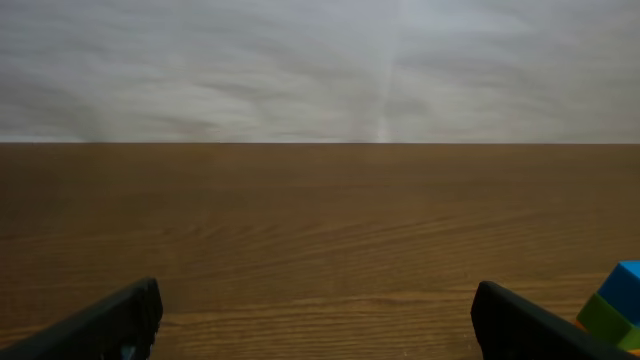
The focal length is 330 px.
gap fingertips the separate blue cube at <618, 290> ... 27.1 centimetres
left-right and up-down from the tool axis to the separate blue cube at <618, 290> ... 21.9 centimetres to the right, 10.5 centimetres down
